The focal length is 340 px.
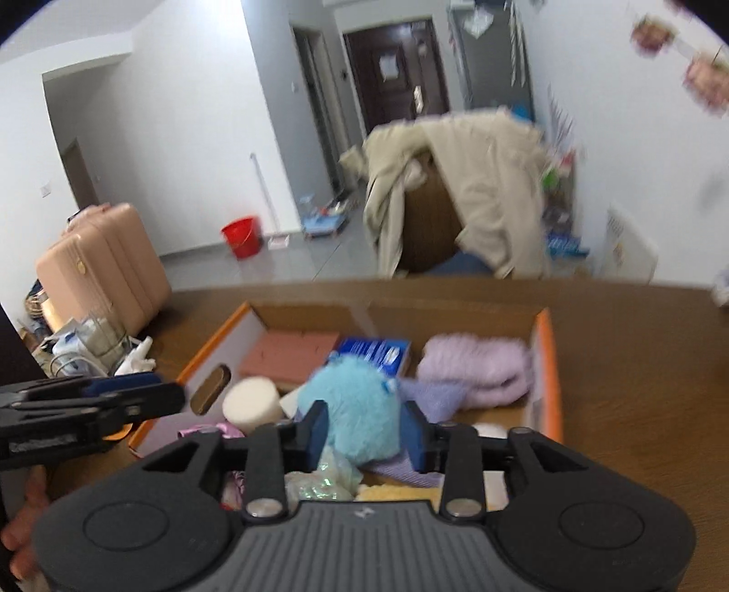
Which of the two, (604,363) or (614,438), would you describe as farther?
(604,363)

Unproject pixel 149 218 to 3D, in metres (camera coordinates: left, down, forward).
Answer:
(2.423, -1.231, 3.073)

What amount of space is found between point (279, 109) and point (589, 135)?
229.9cm

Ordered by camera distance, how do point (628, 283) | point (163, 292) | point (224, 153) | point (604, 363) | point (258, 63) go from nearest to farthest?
point (604, 363) < point (628, 283) < point (163, 292) < point (258, 63) < point (224, 153)

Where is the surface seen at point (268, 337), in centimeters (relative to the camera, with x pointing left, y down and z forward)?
(11.5, 1.0, 38.4)

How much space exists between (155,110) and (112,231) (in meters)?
3.012

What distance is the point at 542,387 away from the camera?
0.228m

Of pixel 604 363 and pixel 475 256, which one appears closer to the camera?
pixel 604 363

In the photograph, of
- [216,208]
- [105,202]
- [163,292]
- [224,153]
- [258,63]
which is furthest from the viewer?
[105,202]

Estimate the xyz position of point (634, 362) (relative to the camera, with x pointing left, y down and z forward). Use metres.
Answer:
(-0.290, 0.036, 0.281)

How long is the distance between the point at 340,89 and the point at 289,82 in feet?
4.167

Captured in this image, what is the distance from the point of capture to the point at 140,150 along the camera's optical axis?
8.272 ft

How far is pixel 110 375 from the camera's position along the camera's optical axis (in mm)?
458

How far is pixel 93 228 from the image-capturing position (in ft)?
1.351

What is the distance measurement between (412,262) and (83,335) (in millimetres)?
864

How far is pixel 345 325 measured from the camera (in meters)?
0.352

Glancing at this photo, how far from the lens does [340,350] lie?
34.8 centimetres

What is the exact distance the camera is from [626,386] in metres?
0.263

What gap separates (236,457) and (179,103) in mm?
3313

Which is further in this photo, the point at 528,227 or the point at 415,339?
the point at 528,227

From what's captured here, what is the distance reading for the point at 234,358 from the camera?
13.66 inches

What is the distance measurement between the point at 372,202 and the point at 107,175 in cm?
386.7

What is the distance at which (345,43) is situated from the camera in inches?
127.16
